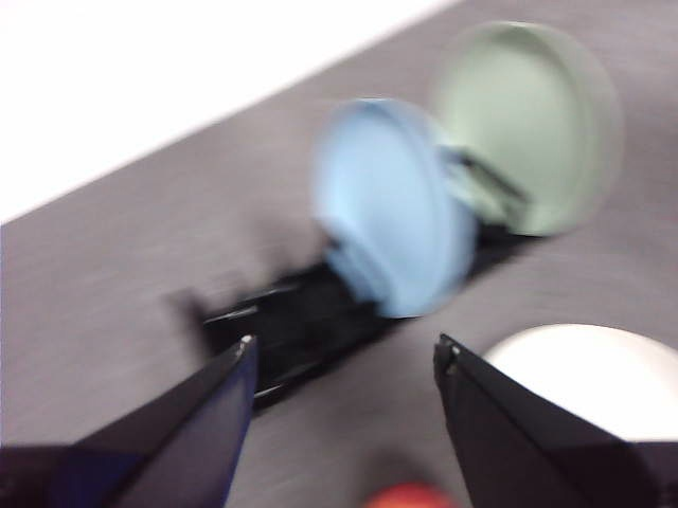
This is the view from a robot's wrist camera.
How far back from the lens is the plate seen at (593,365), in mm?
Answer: 420 mm
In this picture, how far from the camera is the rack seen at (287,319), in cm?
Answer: 49.6 cm
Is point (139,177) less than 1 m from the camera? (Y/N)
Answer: Y
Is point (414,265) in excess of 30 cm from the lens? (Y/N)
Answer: Y
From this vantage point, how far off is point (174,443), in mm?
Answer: 81 mm
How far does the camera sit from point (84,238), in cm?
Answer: 65.9 cm
